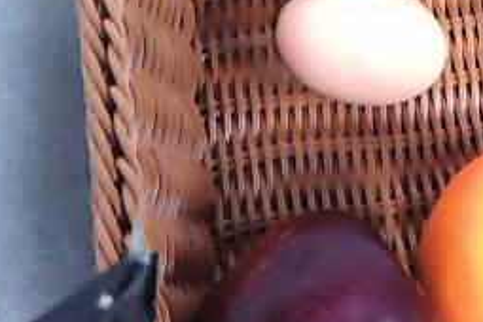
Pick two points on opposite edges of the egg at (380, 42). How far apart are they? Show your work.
True size ≈ 5.9 cm
Edges: (277, 42), (447, 42)
Size in the image = 447 − 277 = 170 px
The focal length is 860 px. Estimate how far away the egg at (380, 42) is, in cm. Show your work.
Distance from the camera = focal length × true size / size in the image = 860 × 5.9 / 170 = 29.8 cm
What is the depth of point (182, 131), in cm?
28.4
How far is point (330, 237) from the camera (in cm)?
24.0
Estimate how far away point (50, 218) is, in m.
0.29
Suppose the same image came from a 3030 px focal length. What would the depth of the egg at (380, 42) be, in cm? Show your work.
Distance from the camera = focal length × true size / size in the image = 3030 × 5.9 / 170 = 105.2 cm
